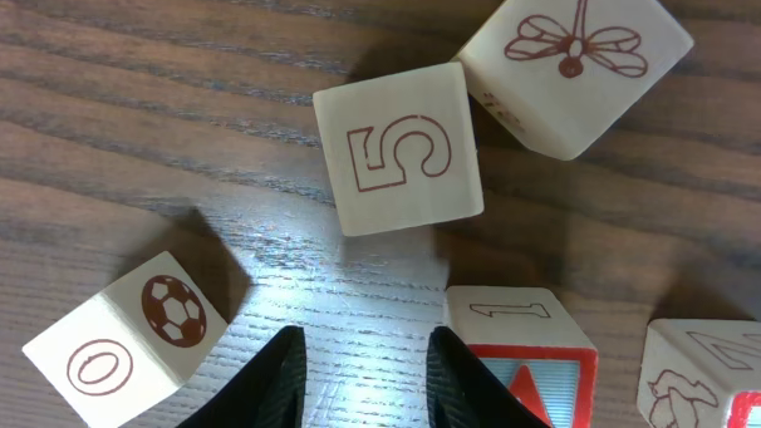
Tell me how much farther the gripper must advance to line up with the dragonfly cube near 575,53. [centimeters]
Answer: 0.7 centimetres
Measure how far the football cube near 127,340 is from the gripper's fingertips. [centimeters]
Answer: 5.4 centimetres
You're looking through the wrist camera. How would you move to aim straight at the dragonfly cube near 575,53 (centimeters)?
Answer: right 4.0 centimetres / up 6.4 centimetres
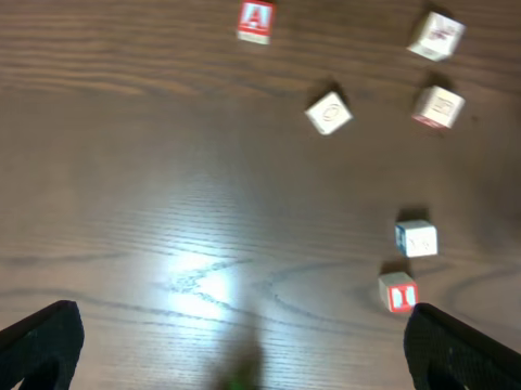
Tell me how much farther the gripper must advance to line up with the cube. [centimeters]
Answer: 30.1 centimetres
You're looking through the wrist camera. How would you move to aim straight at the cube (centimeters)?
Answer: right 1.5 centimetres / up 7.4 centimetres
